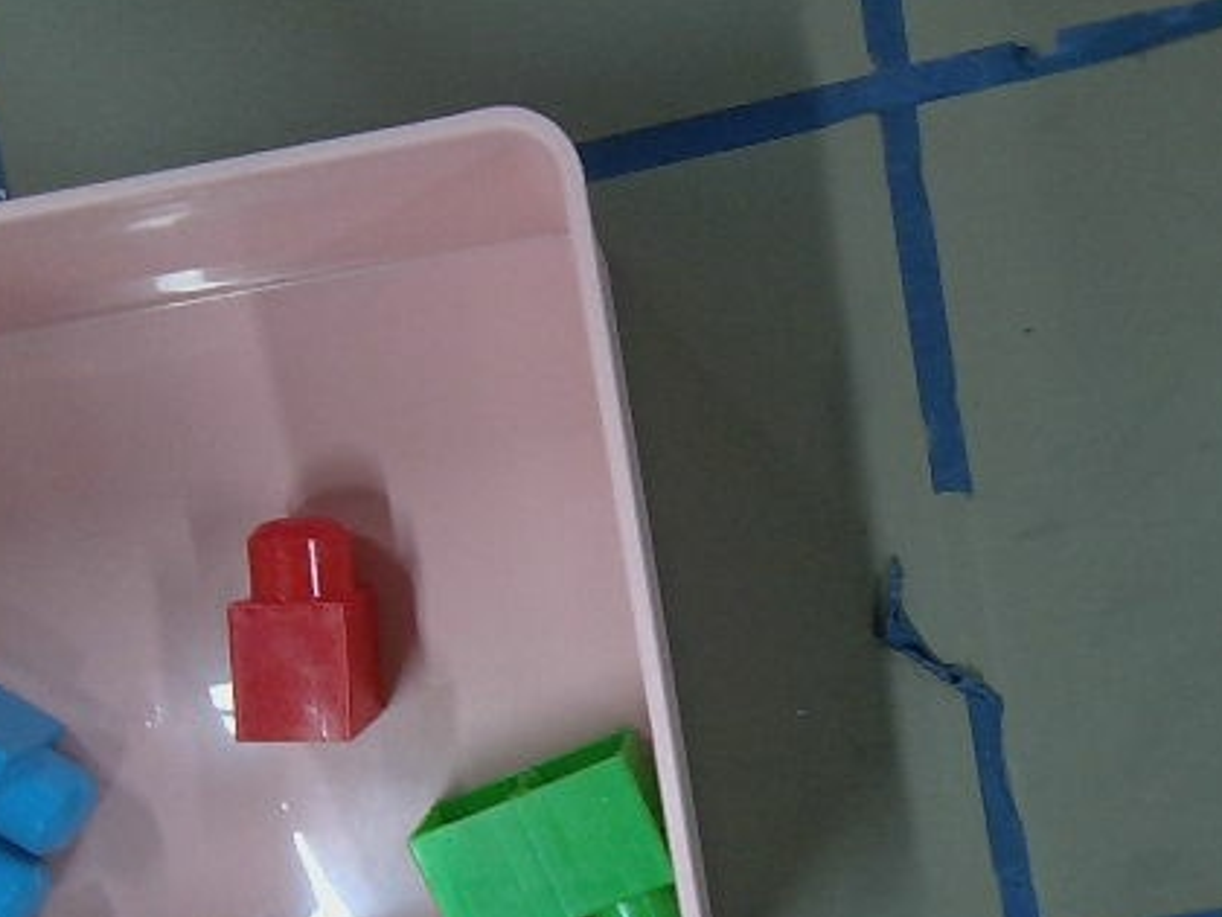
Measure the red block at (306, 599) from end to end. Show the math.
Real size ≈ 5.9 cm
Endpoints: (306, 519), (306, 740)
Size in the image = 740 - 519 = 221 px
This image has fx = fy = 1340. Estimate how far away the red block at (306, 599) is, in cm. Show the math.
Depth = focal length * real size / size in the image = 1340 * 5.9 / 221 = 35.8 cm
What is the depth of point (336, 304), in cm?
38.0
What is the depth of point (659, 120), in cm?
36.8
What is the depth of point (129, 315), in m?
0.39
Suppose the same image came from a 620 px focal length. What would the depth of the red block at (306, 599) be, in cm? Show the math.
Depth = focal length * real size / size in the image = 620 * 5.9 / 221 = 16.6 cm
